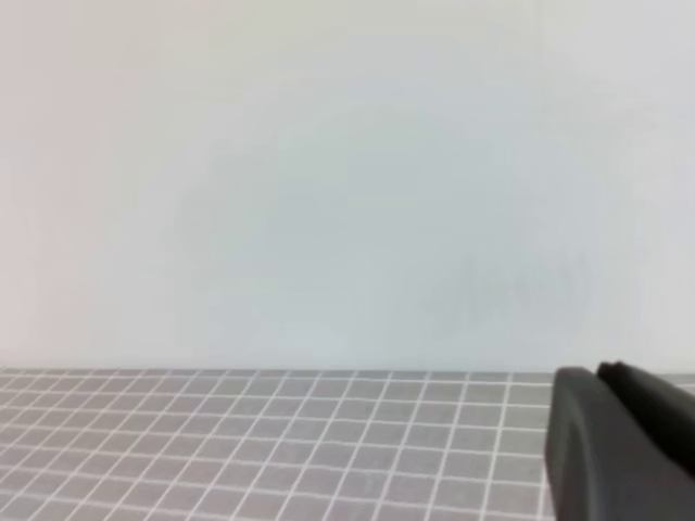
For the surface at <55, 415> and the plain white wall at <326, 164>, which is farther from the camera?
the surface at <55, 415>
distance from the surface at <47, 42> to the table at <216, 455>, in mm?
511mm
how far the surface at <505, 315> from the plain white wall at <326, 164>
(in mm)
258mm
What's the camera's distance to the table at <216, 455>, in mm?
751mm
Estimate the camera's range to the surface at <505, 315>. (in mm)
731mm
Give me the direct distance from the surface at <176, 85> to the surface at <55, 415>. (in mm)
478mm
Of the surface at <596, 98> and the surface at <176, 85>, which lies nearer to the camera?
the surface at <596, 98>
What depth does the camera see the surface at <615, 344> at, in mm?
704mm
